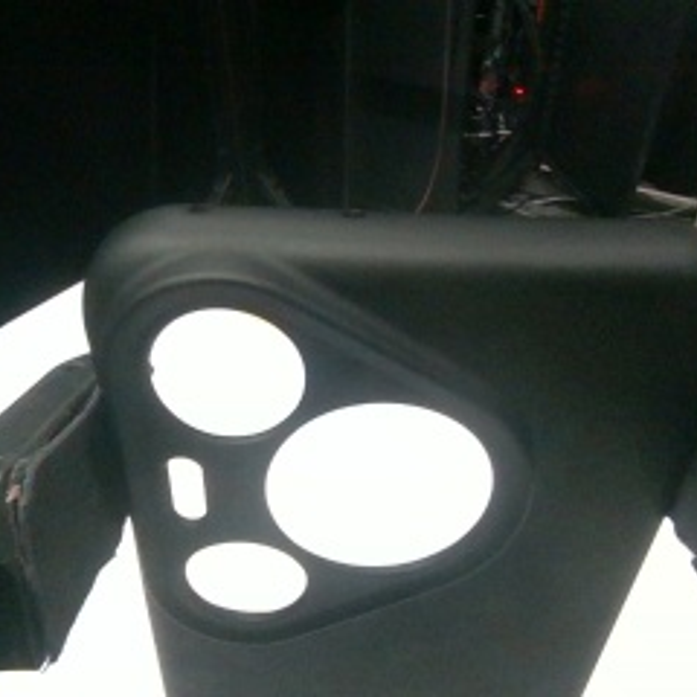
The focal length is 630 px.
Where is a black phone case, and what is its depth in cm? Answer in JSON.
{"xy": [553, 329], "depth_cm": 7.2}
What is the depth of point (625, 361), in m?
0.074
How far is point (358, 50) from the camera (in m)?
1.339
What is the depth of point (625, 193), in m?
1.549
